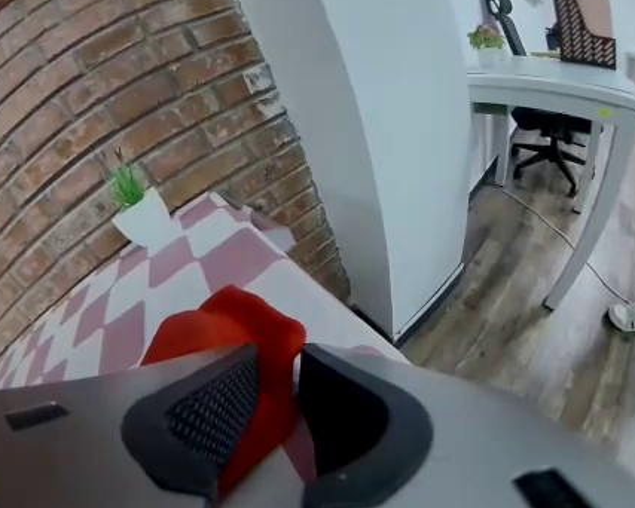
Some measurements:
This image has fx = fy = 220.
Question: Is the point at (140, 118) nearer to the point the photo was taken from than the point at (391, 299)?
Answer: Yes.

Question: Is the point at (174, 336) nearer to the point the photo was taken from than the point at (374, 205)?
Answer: Yes.

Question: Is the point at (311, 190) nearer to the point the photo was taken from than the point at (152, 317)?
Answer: No.

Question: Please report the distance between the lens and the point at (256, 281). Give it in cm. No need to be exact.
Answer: About 17cm.

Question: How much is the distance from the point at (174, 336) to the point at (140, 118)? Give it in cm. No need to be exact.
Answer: About 38cm.

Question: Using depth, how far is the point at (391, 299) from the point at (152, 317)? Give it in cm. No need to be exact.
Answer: About 55cm.

